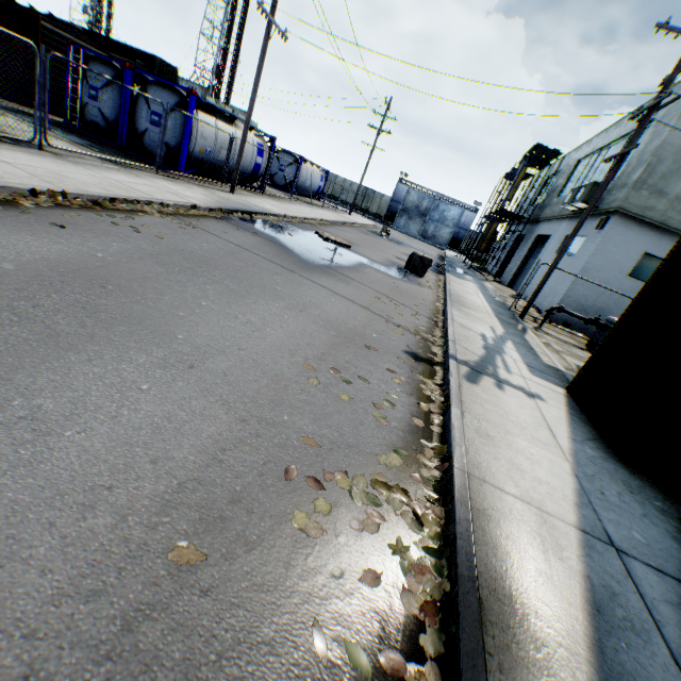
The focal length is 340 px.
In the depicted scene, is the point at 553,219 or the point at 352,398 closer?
the point at 352,398

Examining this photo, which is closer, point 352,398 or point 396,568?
point 396,568

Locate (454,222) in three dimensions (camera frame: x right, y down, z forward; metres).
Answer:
(15.64, -16.08, 46.56)

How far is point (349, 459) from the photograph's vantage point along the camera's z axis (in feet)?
9.88

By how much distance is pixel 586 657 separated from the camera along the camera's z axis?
197cm

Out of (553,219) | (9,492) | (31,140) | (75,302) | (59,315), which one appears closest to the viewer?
(9,492)

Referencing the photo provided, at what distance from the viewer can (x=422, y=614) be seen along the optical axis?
6.64ft

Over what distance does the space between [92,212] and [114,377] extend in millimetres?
5242

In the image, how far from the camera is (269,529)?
217cm

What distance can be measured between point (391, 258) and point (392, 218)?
34.8 metres

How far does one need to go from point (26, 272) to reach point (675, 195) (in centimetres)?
1884

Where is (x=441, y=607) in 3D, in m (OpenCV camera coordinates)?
(0.61, 1.62, 2.06)

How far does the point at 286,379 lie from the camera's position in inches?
149

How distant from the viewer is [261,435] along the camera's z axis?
287 centimetres

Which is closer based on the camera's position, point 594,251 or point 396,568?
point 396,568

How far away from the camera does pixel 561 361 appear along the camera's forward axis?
29.3 feet

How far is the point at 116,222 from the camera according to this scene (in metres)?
6.30

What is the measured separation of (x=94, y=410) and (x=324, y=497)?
180cm

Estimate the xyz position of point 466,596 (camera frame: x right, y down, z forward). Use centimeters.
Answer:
(75, 153, 203)

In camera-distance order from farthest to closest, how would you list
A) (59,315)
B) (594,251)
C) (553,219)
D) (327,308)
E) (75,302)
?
(553,219), (594,251), (327,308), (75,302), (59,315)

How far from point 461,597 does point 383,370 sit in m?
3.08

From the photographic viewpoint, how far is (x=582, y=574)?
8.31 feet

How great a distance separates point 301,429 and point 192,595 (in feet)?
5.05
